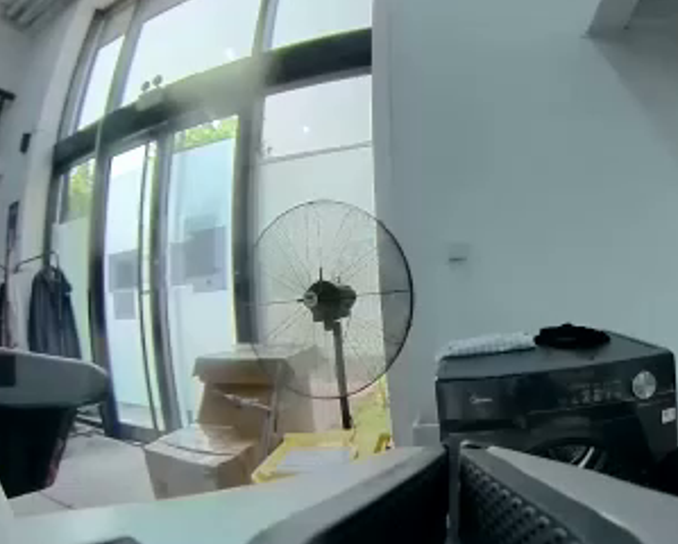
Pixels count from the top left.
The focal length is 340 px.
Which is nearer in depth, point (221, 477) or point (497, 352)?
point (497, 352)
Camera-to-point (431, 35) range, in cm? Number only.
161
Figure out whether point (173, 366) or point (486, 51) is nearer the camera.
point (486, 51)
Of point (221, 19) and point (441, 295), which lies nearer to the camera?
point (441, 295)
